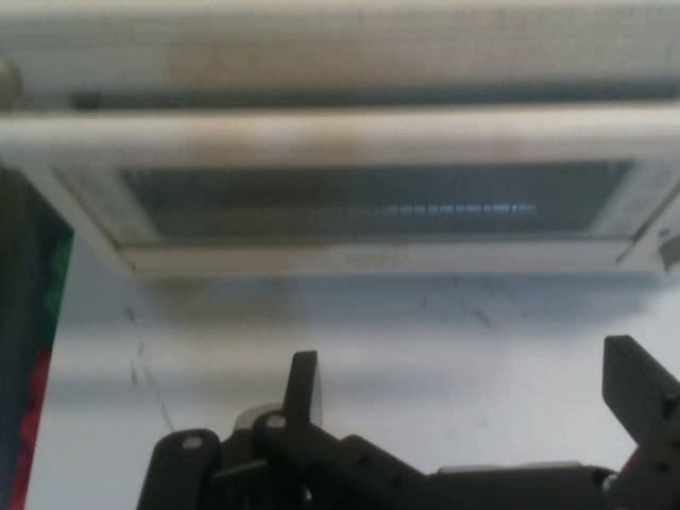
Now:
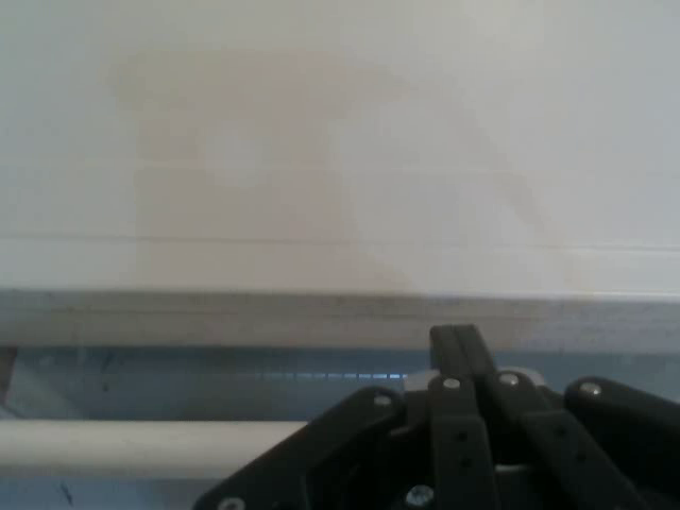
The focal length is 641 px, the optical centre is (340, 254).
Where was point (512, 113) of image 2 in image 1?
out of view
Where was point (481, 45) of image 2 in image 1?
out of view
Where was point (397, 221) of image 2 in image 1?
out of view
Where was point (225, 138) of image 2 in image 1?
out of view
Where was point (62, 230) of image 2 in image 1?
out of view
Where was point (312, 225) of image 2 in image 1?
out of view
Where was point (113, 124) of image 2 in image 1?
out of view
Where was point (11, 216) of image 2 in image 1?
out of view
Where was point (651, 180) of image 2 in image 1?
out of view
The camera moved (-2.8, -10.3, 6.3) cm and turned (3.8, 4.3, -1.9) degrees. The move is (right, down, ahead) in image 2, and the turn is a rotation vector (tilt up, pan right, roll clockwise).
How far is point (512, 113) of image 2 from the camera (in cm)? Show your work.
In image 1: out of view, so can't triangulate
Estimated depth: about 28.1 cm
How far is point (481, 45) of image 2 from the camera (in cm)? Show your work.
In image 1: out of view, so can't triangulate
Estimated depth: about 29.9 cm
